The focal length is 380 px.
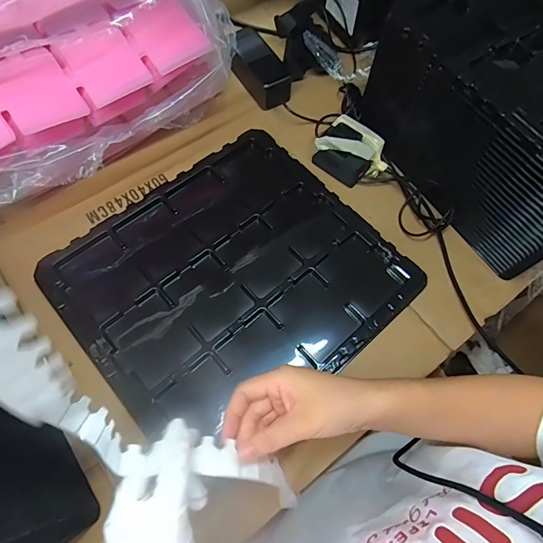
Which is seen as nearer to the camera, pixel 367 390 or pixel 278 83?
pixel 367 390

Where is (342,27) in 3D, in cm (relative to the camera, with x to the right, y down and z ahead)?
(12.1, -41.7, 65.5)

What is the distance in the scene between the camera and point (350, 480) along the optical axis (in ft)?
1.468

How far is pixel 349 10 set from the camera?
616 millimetres

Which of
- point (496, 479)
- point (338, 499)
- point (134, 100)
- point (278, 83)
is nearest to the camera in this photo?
point (496, 479)

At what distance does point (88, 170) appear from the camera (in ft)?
1.410

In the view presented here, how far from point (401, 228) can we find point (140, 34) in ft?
1.343

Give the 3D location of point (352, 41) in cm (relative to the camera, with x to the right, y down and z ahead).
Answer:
(13.8, -39.5, 65.7)

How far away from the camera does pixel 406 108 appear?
1.696 ft

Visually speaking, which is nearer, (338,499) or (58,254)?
(338,499)

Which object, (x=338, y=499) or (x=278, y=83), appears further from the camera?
(x=278, y=83)

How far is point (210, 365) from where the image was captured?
46.2 cm

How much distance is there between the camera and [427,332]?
48.4 centimetres

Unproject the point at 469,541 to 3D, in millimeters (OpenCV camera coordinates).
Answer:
(130, 177, 252)

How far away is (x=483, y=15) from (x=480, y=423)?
0.475m

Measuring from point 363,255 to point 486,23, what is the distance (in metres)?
0.316

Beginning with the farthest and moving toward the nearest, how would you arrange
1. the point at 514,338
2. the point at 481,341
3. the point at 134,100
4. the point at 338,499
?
the point at 481,341 > the point at 514,338 > the point at 134,100 > the point at 338,499

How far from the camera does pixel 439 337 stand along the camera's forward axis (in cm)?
48.3

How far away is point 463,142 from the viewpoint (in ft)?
1.517

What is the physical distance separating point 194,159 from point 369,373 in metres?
0.384

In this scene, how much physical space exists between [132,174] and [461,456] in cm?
52.9

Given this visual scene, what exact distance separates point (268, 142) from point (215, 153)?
0.268 feet

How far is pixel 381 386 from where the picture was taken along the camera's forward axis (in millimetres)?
340
